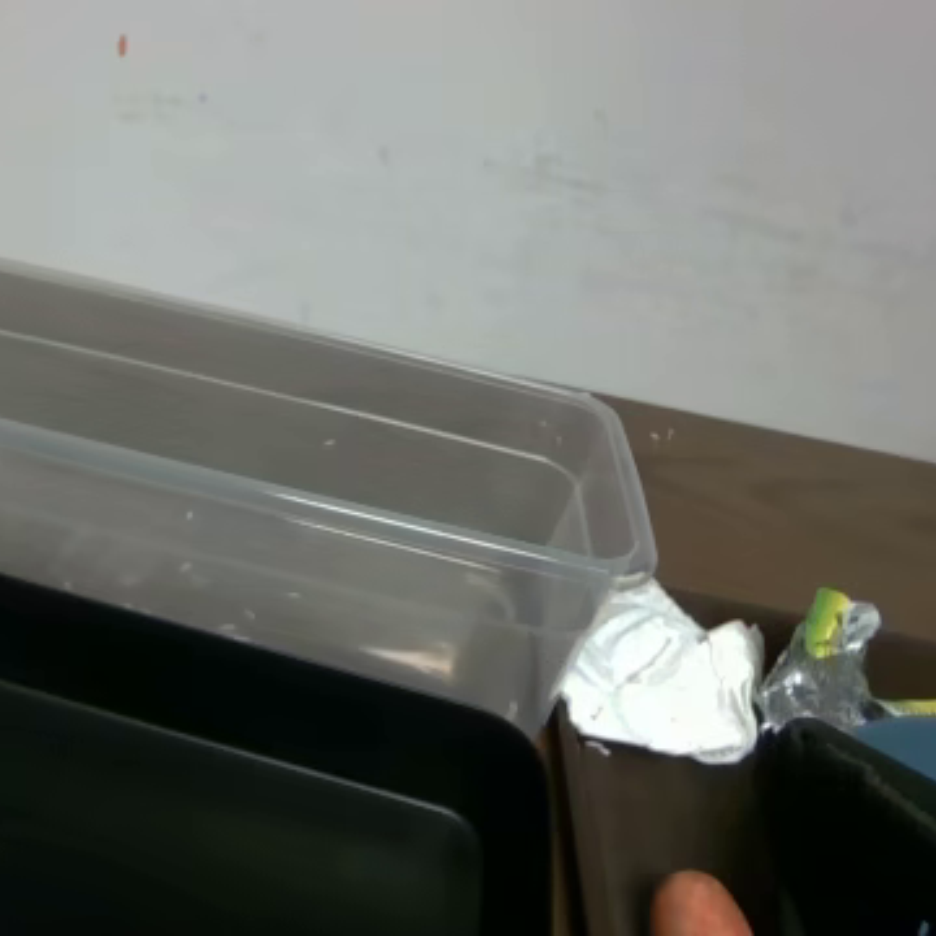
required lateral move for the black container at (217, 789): left
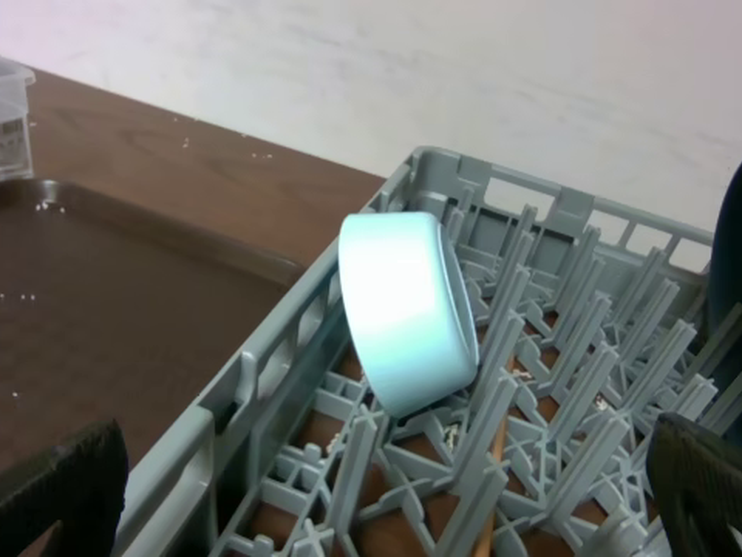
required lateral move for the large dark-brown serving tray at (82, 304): left
